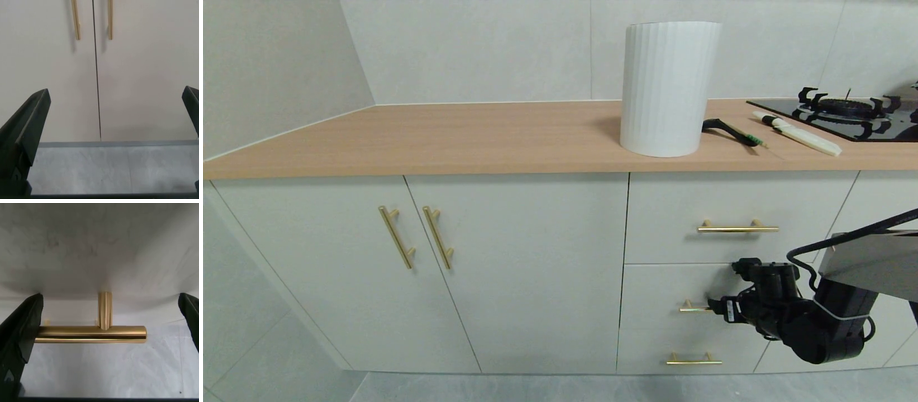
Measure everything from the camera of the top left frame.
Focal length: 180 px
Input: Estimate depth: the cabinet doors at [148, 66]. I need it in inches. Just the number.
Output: 19.3
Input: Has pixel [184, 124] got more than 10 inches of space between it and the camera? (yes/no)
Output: Yes.
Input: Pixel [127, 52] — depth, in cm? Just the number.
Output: 46.5
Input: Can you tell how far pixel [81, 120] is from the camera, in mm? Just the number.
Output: 629
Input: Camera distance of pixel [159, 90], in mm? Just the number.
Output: 544
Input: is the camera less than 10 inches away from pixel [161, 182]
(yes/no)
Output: No.
